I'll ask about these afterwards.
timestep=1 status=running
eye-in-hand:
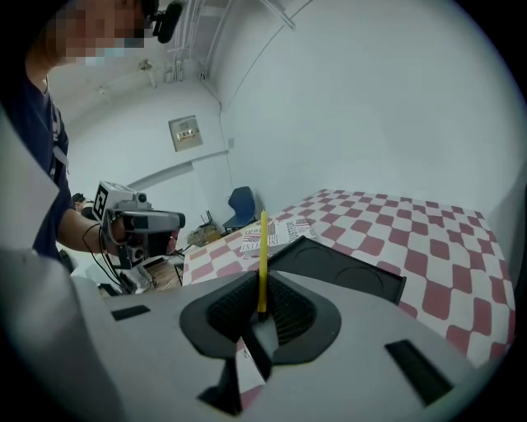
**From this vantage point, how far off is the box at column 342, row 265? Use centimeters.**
About 21 cm.

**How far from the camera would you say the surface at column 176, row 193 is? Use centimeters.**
About 185 cm.

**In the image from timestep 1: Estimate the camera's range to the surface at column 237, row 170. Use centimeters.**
About 209 cm.

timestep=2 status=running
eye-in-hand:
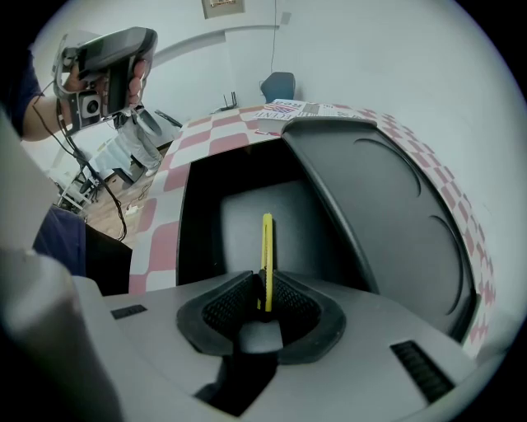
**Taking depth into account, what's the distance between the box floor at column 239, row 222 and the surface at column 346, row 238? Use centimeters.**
About 11 cm.

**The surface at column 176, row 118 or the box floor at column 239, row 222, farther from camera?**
The surface at column 176, row 118.

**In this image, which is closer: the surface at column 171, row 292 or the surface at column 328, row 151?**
The surface at column 171, row 292.

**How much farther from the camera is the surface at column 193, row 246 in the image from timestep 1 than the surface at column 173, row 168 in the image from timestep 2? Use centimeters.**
111 cm.

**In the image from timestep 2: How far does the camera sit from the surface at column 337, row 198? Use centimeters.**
About 7 cm.

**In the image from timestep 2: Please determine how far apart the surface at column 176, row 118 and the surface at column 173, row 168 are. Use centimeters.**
About 227 cm.

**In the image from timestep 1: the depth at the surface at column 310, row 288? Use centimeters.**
About 7 cm.

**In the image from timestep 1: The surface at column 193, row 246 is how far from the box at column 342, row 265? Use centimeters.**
About 152 cm.

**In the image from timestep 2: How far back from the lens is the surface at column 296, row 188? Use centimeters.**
About 16 cm.

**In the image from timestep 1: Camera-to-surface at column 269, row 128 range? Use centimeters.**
About 111 cm.

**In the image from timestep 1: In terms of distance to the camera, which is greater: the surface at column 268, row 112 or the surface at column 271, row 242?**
The surface at column 268, row 112.

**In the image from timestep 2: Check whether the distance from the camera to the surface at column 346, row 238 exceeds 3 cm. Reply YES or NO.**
YES.

